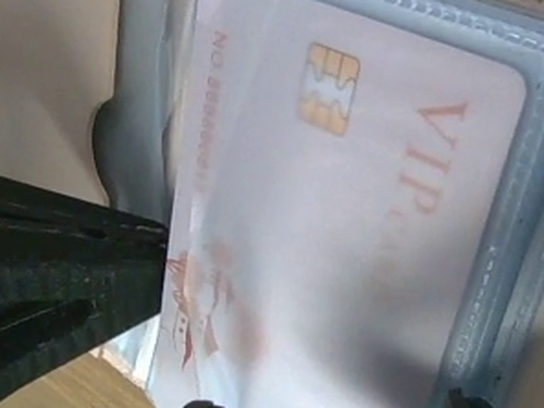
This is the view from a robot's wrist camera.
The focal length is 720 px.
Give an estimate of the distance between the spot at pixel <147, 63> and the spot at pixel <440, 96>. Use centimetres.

6.6

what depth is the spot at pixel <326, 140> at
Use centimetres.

10.0

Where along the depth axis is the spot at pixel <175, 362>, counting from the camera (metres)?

0.136

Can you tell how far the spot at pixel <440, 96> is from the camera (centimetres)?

8.8

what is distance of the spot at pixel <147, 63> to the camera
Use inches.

5.3

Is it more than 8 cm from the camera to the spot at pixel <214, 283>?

yep

